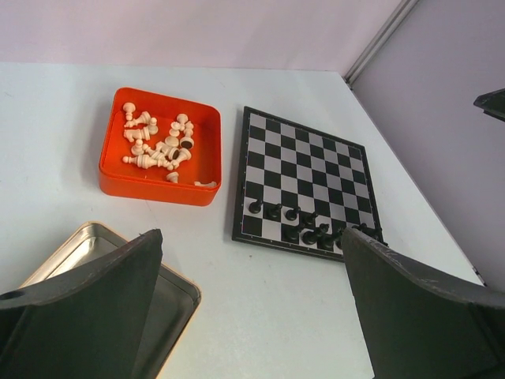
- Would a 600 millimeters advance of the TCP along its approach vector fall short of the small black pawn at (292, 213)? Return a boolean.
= False
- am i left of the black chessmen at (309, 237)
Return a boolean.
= True
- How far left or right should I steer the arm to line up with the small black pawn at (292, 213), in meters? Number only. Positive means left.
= -0.070
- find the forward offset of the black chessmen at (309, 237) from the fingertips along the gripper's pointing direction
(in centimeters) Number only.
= 19.9
